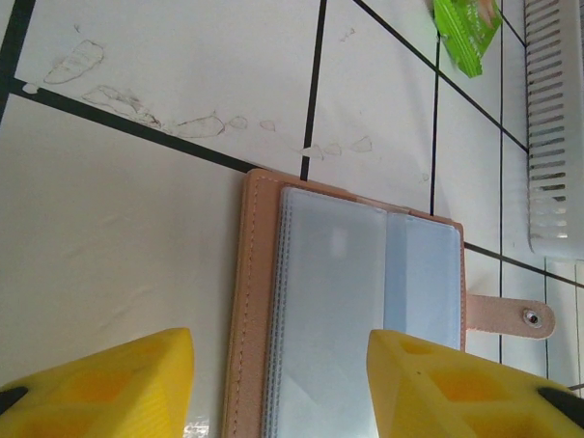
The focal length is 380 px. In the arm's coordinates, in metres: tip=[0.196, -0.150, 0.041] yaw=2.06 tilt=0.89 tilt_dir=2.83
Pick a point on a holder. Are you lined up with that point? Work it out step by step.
Holder: at (256, 293)
Spot straight below the gripper: (206, 327)
Gap right in the image ≈ 0.015 m
Gap up in the image ≈ 0.009 m
Image right, in the arm's axes = (cos(yaw), sin(yaw)) = (cos(2.06), sin(2.06)) = (-0.470, 0.883)
Image up, in the arm's axes = (-sin(yaw), cos(yaw)) = (-0.883, -0.470)
Move = gap right × image right + gap up × image up = 0.015 × (-0.470, 0.883) + 0.009 × (-0.883, -0.470) = (-0.015, 0.009) m
Goal = tip + move = (0.196, -0.150) + (-0.015, 0.009) = (0.181, -0.141) m
Length of the move = √((-0.015)² + 0.009²) = 0.017 m
Lined up (within 0.02 m)? 0.017 < 0.02, so yes
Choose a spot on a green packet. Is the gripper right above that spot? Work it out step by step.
Green packet: at (468, 18)
Spot straight below the gripper: (206, 327)
Gap right in the image ≈ 0.165 m
Gap up in the image ≈ 0.163 m
Image right, in the arm's axes = (cos(yaw), sin(yaw)) = (cos(2.06), sin(2.06)) = (-0.470, 0.883)
Image up, in the arm's axes = (-sin(yaw), cos(yaw)) = (-0.883, -0.470)
Move = gap right × image right + gap up × image up = 0.165 × (-0.470, 0.883) + 0.163 × (-0.883, -0.470) = (-0.221, 0.069) m
Goal = tip + move = (0.196, -0.150) + (-0.221, 0.069) = (-0.025, -0.081) m
Length of the move = √((-0.221)² + 0.069²) = 0.232 m
Lined up (within 0.02 m)? 0.232 ≥ 0.02, so no
